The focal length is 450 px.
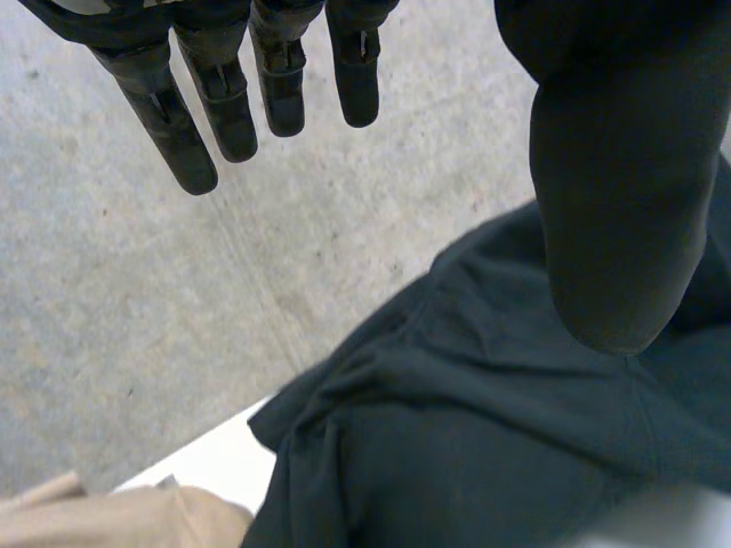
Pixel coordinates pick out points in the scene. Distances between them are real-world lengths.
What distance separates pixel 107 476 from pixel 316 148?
1.732 ft

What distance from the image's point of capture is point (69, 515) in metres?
0.294

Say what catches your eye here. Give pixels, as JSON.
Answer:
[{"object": "dark cloth", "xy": [480, 434]}]

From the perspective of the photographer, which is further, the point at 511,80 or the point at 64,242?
the point at 511,80

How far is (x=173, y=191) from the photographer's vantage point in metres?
0.588

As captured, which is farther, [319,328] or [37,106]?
[319,328]

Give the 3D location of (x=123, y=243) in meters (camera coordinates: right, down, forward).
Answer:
(-0.307, -0.043, 0.565)

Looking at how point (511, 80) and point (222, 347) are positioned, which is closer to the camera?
point (222, 347)

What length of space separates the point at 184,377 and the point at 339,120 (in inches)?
17.22

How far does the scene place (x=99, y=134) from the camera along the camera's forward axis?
547 mm

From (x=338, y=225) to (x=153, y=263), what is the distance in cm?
26.8

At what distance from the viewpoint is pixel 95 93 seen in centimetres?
54.2

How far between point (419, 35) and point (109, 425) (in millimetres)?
751

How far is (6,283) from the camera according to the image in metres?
0.513

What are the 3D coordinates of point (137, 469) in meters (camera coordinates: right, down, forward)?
(-0.299, 0.251, 0.581)

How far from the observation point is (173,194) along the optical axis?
58.8cm

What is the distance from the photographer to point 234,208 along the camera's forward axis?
0.624m

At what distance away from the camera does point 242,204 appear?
2.066ft
